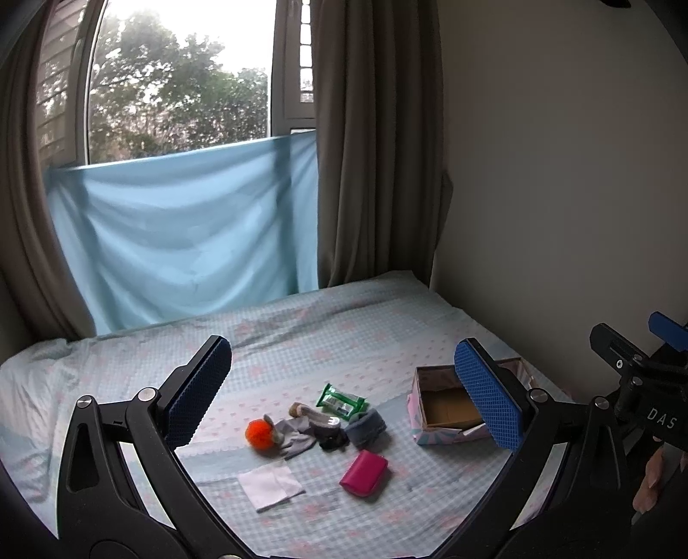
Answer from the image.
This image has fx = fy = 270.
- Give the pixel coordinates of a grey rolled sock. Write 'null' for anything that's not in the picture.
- (x=366, y=427)
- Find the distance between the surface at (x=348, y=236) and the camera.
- I'd say 104.8 centimetres.
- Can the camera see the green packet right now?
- yes
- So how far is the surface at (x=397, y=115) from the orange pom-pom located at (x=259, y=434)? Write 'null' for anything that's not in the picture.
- I get 116.2 centimetres.
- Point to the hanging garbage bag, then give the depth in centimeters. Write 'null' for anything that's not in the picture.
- null
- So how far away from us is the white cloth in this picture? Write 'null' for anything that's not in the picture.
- It's 42.3 centimetres away.
